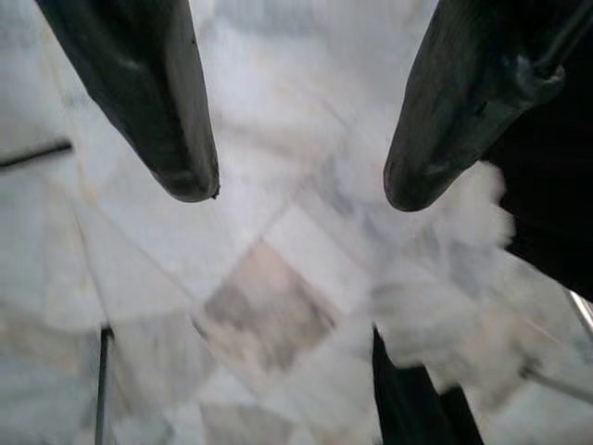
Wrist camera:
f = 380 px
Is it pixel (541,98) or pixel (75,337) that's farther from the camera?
pixel (75,337)
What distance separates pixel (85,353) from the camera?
0.837 metres
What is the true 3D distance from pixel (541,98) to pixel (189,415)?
0.945 metres
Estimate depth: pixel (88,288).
0.862 metres
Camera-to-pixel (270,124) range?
0.831 metres
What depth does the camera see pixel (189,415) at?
0.837 metres
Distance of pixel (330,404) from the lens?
0.840 metres
